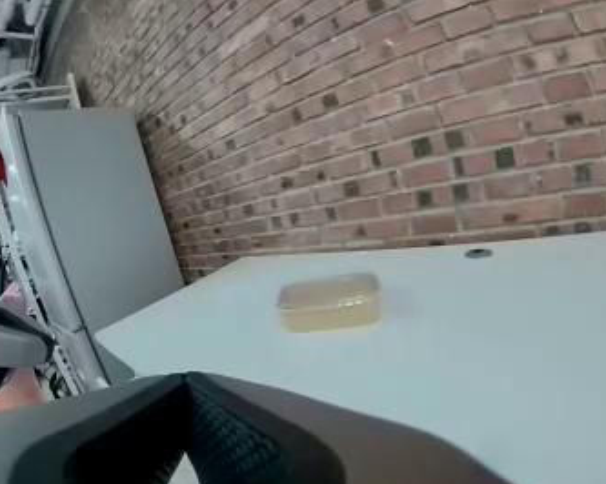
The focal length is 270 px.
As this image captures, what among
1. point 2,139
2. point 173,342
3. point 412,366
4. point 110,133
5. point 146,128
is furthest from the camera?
point 146,128

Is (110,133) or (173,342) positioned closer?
(173,342)

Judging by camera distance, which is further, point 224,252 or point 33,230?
point 224,252

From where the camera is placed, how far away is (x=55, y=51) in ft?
4.040

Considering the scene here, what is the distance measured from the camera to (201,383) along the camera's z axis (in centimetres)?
9.3

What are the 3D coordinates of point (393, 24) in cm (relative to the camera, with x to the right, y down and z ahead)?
(25.6, -49.8, 58.9)

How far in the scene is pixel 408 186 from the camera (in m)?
0.712

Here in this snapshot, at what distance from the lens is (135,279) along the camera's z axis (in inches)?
36.47

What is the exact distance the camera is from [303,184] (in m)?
0.835

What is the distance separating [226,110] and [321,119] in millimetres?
338

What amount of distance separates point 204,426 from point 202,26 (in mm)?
1107

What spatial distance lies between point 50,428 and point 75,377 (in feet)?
4.508

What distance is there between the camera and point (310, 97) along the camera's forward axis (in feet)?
2.417

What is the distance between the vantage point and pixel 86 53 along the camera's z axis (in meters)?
1.076

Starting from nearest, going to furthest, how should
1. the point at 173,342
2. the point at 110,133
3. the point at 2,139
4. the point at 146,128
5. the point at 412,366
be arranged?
the point at 412,366 < the point at 173,342 < the point at 2,139 < the point at 110,133 < the point at 146,128

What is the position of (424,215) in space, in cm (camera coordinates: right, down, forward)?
(30.4, -6.3, 71.6)

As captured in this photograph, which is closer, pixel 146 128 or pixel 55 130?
pixel 55 130

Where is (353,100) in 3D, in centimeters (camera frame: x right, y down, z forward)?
(14.7, -35.2, 69.5)

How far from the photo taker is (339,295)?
468mm

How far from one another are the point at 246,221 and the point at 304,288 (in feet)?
1.673

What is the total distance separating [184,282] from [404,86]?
1181 millimetres

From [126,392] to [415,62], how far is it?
781 mm

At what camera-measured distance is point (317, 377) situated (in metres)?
0.347
